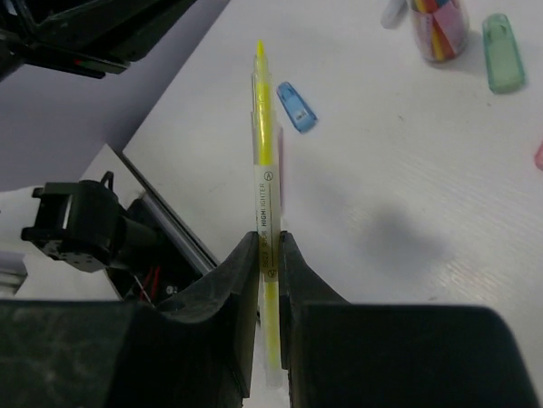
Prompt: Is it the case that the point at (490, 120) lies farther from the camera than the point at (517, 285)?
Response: Yes.

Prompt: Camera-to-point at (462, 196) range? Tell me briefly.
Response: 29.1 cm.

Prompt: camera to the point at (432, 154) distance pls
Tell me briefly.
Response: I'd say 31.9 cm.

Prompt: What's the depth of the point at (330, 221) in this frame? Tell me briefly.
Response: 35.4 cm.

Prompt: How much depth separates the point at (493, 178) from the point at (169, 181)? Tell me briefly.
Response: Looks like 24.4 cm.

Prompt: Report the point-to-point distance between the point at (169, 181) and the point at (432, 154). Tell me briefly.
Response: That's roughly 36.3 cm.

